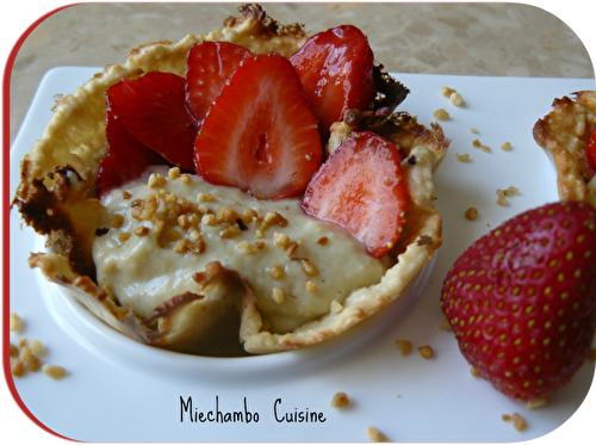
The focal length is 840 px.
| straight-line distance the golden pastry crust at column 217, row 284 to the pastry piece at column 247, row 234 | 1.7 cm |
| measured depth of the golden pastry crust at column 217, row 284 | 18.6 cm |
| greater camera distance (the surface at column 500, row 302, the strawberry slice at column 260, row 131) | the strawberry slice at column 260, row 131 |
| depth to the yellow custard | 19.6 cm |
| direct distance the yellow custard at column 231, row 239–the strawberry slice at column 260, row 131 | 3.3 cm |
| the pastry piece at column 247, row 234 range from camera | 19.8 cm |
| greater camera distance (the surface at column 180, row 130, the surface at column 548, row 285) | the surface at column 180, row 130 |
